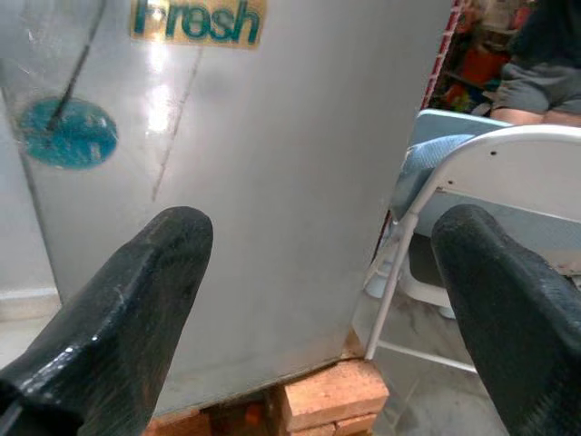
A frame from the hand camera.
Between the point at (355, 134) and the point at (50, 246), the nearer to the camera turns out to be the point at (50, 246).
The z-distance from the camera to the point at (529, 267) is 7.1 centimeters.
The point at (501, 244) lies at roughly 8.0 centimeters from the camera.
